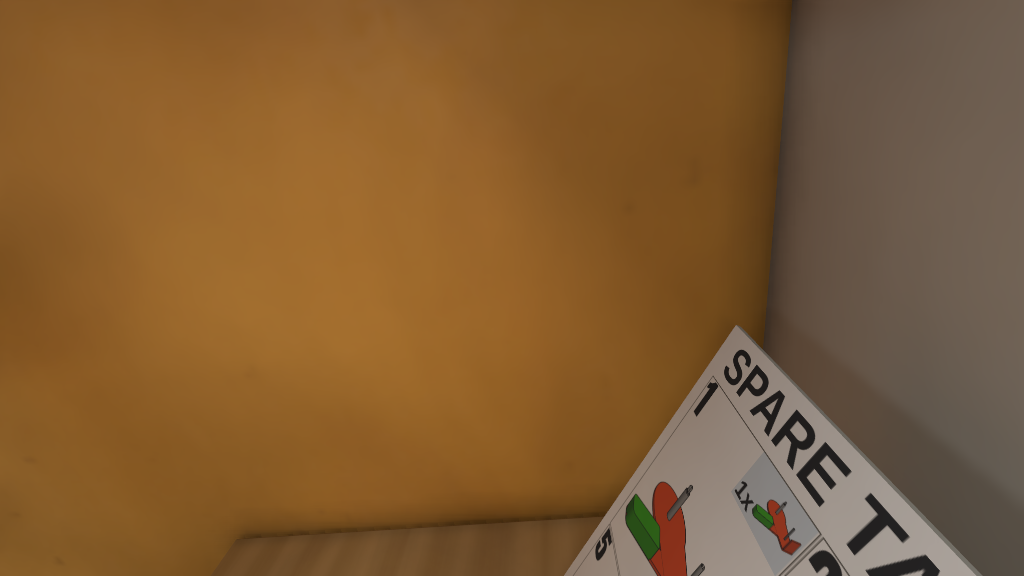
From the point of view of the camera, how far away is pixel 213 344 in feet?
1.260

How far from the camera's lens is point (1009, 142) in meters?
0.153

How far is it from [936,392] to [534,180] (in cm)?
25.1

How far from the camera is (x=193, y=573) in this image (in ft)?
1.675

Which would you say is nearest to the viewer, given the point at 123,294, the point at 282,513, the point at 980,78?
the point at 980,78

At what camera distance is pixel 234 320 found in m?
0.373

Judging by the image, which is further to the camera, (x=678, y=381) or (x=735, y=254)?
(x=678, y=381)

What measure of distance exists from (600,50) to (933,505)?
1.018ft

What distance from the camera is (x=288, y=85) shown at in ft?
0.979

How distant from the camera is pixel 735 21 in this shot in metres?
0.271

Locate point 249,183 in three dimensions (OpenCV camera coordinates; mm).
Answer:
(-203, -81, 326)

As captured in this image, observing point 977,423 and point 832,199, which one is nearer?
point 977,423

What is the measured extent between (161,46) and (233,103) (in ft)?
0.183

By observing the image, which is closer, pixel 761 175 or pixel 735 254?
pixel 761 175

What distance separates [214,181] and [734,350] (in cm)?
38.4

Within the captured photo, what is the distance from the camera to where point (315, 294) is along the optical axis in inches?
14.16

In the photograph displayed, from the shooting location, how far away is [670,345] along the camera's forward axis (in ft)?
1.186

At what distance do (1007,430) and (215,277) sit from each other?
1.608 ft

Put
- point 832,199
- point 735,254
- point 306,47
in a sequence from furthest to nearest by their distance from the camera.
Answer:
point 735,254
point 306,47
point 832,199

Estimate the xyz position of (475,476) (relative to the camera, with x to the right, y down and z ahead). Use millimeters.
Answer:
(-37, 192, 429)

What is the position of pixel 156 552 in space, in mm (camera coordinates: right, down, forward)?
(-421, 313, 499)

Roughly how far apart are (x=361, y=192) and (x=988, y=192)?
0.342 metres

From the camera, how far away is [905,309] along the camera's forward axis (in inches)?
8.14
